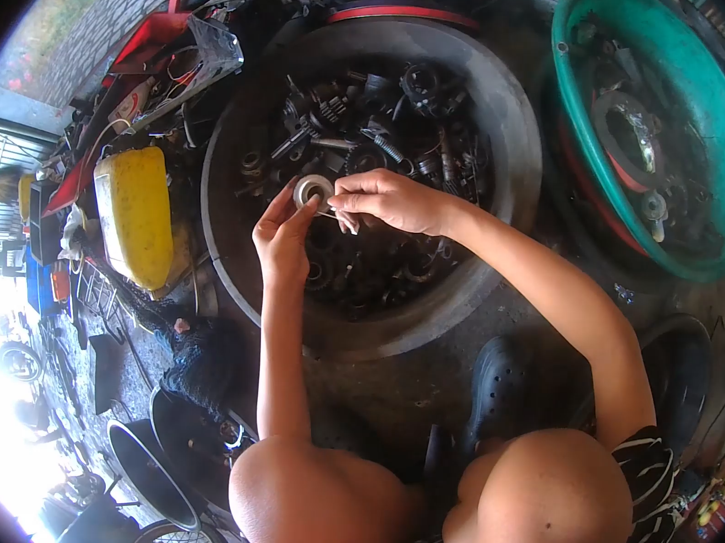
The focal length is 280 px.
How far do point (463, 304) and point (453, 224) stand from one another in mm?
89

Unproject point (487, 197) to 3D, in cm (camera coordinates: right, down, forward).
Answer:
(17.9, -10.6, 36.6)

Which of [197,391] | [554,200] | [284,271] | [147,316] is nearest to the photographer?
[284,271]

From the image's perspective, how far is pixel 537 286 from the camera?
0.705 ft

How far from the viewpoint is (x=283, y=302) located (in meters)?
0.285

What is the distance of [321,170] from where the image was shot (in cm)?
38.8

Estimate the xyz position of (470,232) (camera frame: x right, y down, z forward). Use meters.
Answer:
(0.093, -0.034, 0.230)

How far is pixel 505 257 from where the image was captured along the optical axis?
0.734ft

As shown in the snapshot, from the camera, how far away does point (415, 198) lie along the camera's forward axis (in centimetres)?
22.8

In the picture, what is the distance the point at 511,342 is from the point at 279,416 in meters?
0.352

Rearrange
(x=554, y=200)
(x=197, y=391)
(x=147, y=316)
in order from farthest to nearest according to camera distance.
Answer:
(x=147, y=316)
(x=197, y=391)
(x=554, y=200)

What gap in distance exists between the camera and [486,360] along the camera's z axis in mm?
403

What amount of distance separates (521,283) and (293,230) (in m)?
0.233

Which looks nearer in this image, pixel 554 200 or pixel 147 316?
pixel 554 200

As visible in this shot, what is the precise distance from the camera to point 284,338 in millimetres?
284

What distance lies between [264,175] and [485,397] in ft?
1.586

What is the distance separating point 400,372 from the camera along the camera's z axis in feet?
1.561

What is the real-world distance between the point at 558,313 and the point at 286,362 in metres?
0.276

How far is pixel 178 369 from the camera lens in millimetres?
420

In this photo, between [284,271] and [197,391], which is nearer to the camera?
[284,271]

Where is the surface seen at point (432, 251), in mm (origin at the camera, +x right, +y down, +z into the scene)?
(99, -29, 392)

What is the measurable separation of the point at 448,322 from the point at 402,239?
0.489 feet
